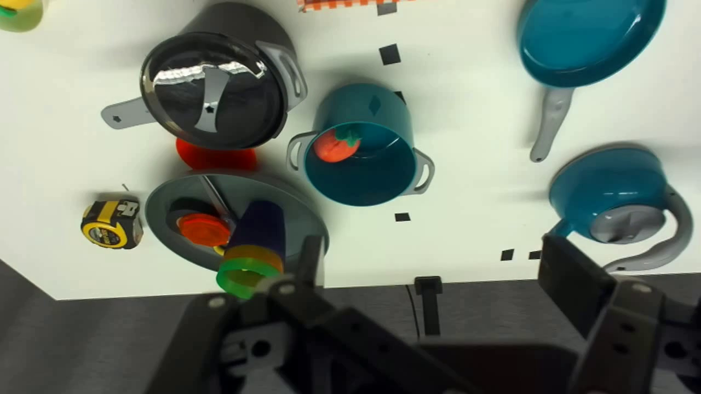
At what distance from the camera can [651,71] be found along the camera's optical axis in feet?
1.317

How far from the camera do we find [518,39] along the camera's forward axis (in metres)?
0.367

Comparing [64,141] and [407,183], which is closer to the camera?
[407,183]

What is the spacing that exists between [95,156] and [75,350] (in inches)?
34.04

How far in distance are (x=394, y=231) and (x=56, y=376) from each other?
1.059m

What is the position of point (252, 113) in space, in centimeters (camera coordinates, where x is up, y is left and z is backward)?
(7.3, 8.5, -34.6)

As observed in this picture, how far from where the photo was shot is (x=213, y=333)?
0.096 metres

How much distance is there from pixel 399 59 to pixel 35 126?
44.1 cm

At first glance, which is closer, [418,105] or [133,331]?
[418,105]

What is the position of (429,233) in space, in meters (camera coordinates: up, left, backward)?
(-0.054, -0.119, -0.612)

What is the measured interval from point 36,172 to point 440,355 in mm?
640

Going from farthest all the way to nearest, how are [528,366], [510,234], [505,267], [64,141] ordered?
[505,267], [510,234], [64,141], [528,366]

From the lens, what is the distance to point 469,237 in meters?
0.616

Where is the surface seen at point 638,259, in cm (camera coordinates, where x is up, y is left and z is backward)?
(-6.9, -31.8, -44.6)

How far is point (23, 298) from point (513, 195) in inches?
54.24

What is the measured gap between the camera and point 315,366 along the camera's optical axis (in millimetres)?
98

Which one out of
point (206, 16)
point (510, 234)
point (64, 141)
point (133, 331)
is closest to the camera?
point (206, 16)

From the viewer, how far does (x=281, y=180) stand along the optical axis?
1.723 feet

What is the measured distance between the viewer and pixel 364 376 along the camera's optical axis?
8.1 cm

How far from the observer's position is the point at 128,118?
0.375m

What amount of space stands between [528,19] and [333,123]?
198mm

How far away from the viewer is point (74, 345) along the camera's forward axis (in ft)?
3.645

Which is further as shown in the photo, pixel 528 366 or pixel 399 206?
pixel 399 206
